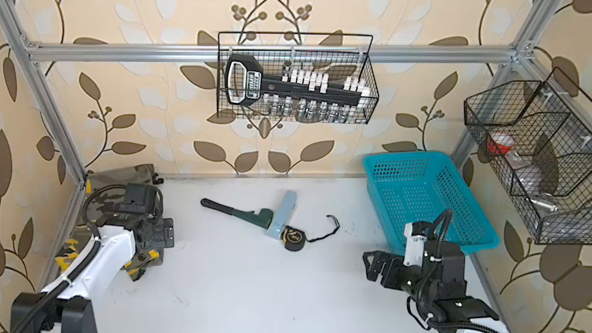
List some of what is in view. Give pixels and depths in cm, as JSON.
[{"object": "red capped item", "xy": [501, 143], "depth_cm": 82.1}, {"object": "small black tape measure", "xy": [293, 239], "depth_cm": 103.9}, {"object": "clear plastic bag", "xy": [528, 179], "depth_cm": 81.5}, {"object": "black socket set holder", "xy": [246, 83], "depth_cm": 86.6}]
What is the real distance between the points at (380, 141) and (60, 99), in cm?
93.6
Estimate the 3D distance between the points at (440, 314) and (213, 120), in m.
0.763
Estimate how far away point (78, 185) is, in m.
1.266
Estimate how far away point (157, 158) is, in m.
1.209
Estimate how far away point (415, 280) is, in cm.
72.3
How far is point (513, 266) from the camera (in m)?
0.974
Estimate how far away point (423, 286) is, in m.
0.663
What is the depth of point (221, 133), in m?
1.143
